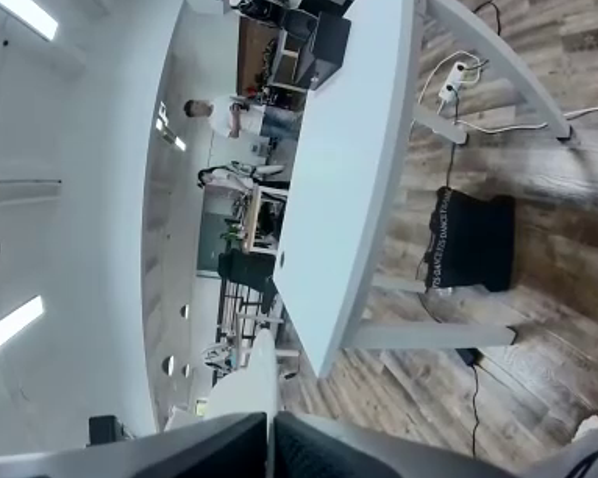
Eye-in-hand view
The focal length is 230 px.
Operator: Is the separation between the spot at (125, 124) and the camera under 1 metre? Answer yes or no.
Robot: no
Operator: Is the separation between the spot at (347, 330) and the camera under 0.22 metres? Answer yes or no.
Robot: no
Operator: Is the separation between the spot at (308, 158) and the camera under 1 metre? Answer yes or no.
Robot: yes
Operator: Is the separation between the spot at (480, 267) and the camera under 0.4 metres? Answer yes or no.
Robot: no
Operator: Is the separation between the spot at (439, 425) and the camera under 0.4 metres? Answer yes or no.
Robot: no
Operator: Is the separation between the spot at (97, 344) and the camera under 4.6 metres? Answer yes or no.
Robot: yes
